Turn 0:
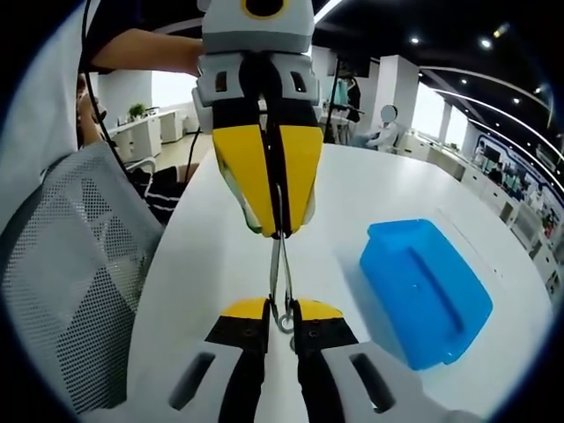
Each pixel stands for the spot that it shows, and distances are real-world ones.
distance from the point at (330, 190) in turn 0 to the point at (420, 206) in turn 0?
9.2 inches
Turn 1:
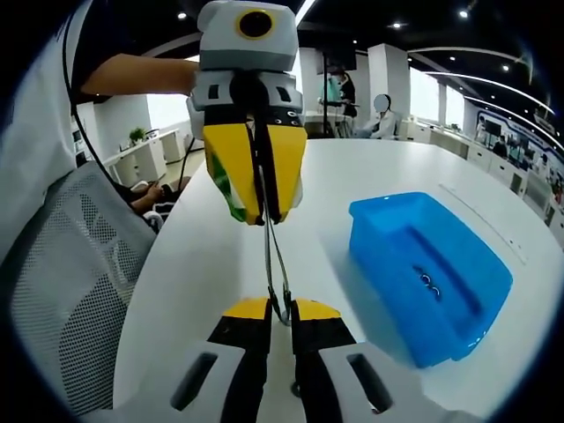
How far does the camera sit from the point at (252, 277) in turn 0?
Its depth is about 7.2 inches.
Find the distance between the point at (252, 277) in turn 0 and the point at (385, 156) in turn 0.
Roughly 29.7 inches in a straight line.
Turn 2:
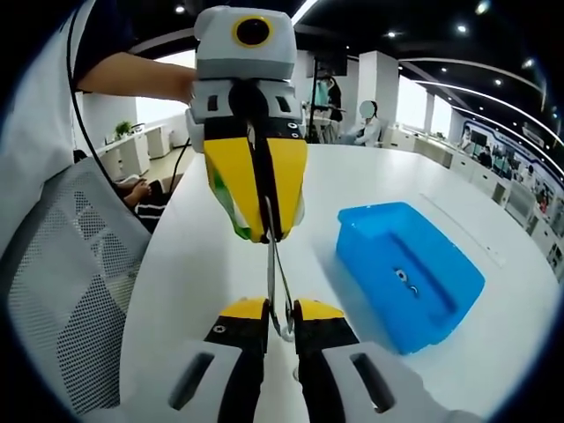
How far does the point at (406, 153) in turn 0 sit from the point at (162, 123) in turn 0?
The distance is about 193.6 inches.
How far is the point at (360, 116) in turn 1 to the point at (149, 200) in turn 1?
My estimate is 180.3 inches.
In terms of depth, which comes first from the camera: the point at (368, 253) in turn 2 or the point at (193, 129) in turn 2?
The nearer one is the point at (193, 129) in turn 2.
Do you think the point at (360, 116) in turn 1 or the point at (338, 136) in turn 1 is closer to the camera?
Going with the point at (338, 136) in turn 1.
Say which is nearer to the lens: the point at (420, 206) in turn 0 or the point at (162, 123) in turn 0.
The point at (420, 206) in turn 0, I think.
